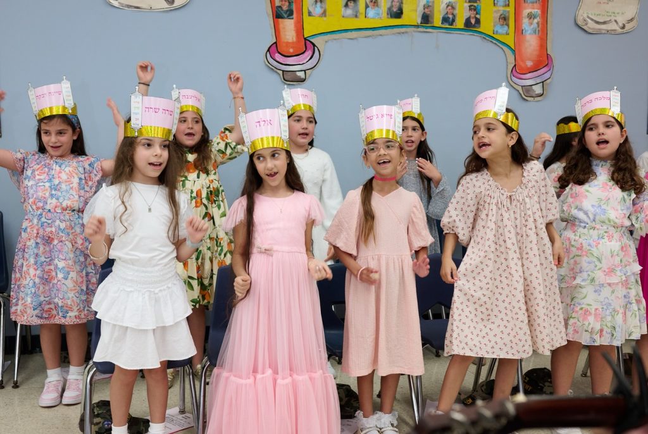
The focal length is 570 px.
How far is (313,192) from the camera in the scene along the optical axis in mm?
3184

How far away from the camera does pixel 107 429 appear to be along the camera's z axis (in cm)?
248

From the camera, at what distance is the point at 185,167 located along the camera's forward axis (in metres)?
2.96

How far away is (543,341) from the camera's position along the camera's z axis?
7.83 feet

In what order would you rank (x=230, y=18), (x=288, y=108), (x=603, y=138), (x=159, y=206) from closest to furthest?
(x=159, y=206) → (x=603, y=138) → (x=288, y=108) → (x=230, y=18)

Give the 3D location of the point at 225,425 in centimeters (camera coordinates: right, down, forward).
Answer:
(-37, 78, 213)

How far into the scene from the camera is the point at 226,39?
3.80 m

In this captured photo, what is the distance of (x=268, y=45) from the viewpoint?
3840 millimetres

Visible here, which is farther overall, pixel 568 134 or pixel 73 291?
pixel 568 134

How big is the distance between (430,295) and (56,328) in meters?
1.97

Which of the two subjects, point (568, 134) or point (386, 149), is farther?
point (568, 134)

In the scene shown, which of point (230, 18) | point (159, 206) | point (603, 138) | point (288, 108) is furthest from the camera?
point (230, 18)

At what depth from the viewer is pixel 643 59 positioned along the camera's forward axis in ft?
14.2

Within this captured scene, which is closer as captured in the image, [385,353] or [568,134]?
[385,353]

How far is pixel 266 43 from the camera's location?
384 cm

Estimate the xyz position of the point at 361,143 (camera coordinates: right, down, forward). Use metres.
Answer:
(0.26, -0.53, 4.05)

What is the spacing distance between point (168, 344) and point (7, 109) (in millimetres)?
2329

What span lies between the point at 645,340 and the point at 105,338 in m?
2.58

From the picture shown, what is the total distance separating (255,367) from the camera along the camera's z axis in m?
2.19

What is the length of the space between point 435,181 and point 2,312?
2.56 meters

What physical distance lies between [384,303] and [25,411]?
1.84m

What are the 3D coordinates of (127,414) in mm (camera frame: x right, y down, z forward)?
(-771, 774, 2230)

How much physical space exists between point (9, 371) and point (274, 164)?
88.8 inches
